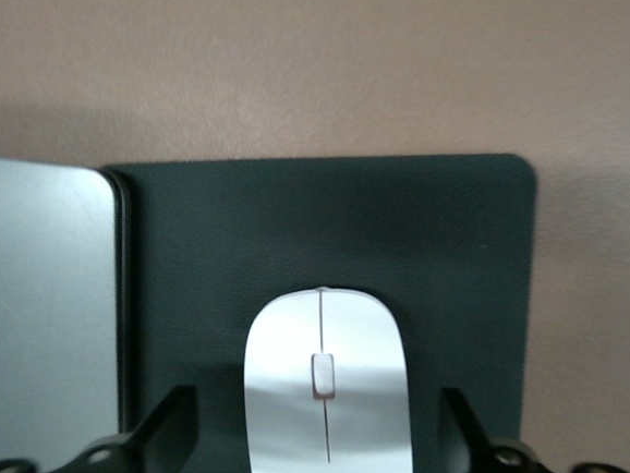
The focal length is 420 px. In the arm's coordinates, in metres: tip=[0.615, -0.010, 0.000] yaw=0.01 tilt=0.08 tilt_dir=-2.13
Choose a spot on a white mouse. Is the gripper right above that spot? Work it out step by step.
White mouse: at (325, 400)
Going straight down, the gripper lands at: (318, 412)
Offset right in the image ~ 0.004 m
Offset up in the image ~ 0.012 m
Image right, in the arm's axes = (cos(yaw), sin(yaw)) = (cos(0.01), sin(0.01)) = (1.000, 0.010)
Image up, in the arm's axes = (-sin(yaw), cos(yaw)) = (-0.010, 1.000)
Move = offset right * image right + offset up * image up = 0.004 * (1.000, 0.010) + 0.012 * (-0.010, 1.000) = (0.004, 0.012) m
Goal = tip + move = (0.615, -0.010) + (0.004, 0.012) = (0.619, 0.002) m
Distance to move = sqrt(0.004**2 + 0.012**2) = 0.013 m
Lined up (within 0.02 m)? 0.013 < 0.02, so yes
